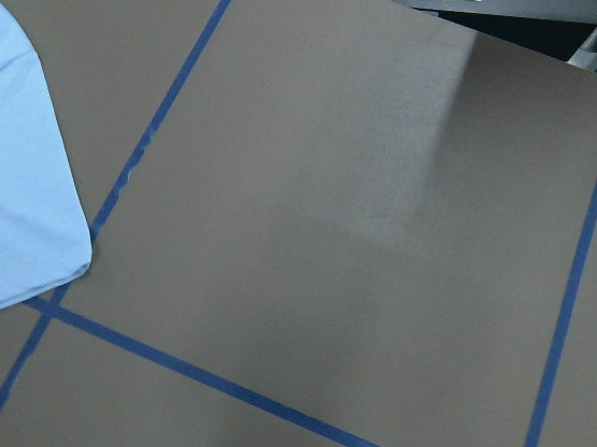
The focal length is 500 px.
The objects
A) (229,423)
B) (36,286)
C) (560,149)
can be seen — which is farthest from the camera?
(560,149)

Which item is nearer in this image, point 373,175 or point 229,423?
point 229,423

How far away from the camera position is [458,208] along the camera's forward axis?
17.40 inches

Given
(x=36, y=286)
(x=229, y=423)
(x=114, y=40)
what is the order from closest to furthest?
1. (x=229, y=423)
2. (x=36, y=286)
3. (x=114, y=40)

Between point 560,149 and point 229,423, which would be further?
point 560,149

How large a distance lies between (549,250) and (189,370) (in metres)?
0.32

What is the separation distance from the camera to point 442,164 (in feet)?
1.49

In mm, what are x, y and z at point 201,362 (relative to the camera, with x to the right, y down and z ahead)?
(-79, 114, 407)

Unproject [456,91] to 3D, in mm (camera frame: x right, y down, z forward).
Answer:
(152, -127, 477)

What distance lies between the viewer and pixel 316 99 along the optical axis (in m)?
0.48

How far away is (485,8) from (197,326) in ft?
1.49

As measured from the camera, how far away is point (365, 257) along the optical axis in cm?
43.1

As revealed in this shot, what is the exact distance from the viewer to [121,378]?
405 millimetres

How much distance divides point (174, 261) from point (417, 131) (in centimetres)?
25.1

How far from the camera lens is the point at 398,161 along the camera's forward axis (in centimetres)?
45.7

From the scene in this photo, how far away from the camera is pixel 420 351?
1.333 feet

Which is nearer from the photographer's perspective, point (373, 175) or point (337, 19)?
point (373, 175)

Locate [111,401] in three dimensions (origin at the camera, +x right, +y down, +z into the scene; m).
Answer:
(-0.149, 0.142, 0.400)

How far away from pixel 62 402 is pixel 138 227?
15.3cm

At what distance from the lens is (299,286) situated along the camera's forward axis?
42.4 centimetres

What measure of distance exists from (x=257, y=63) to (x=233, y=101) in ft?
0.15

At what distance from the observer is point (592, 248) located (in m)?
0.43

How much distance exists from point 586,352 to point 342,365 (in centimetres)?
20.4
